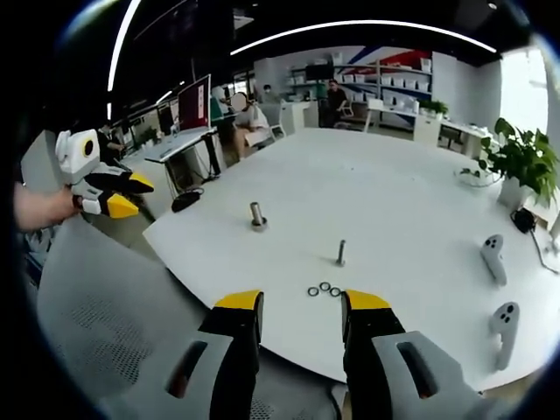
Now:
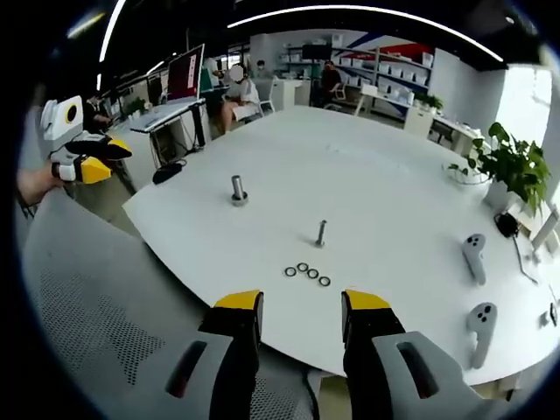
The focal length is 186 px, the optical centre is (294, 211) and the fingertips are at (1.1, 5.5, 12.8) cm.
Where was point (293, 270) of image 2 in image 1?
[315, 289]
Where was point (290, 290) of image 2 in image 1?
[313, 309]
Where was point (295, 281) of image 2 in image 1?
[317, 300]
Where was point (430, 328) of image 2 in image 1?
[450, 335]
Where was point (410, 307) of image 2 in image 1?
[429, 317]
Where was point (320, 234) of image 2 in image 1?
[340, 253]
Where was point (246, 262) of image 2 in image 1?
[268, 284]
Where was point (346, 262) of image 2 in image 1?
[367, 278]
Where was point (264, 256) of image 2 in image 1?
[286, 278]
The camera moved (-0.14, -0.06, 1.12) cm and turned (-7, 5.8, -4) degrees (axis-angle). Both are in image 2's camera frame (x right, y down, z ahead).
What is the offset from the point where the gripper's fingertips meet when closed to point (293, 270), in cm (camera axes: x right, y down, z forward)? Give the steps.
In image 1: (315, 289)
Lens distortion: small
Corrected for the turn = (315, 289) rotated by (7, -5.8, 4) degrees = (291, 264)
Parallax in y = 264 - 270 = -6 px, too small to triangulate
Depth ≈ 28.6 cm
Right of the camera ≈ -0.3 cm
Down from the camera ≈ 9.4 cm
Offset = (right, down, depth) - fingertips = (-0.3, 9.4, 28.6) - (1.1, 5.5, 12.8) = (-1.4, 3.9, 15.8) cm
Is that point where the fingertips would close? no
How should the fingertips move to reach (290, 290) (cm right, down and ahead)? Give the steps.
In image 1: (313, 309)
Lens distortion: small
Corrected for the turn = (313, 309) rotated by (7, -5.8, 4) degrees = (288, 282)
Parallax in y = 282 - 290 = -8 px, too small to triangulate
Depth ≈ 25.9 cm
Right of the camera ≈ -0.6 cm
Down from the camera ≈ 11.9 cm
Offset = (right, down, depth) - fingertips = (-0.6, 11.9, 25.9) - (1.1, 5.5, 12.8) = (-1.7, 6.4, 13.1) cm
Is that point where the fingertips would close? no
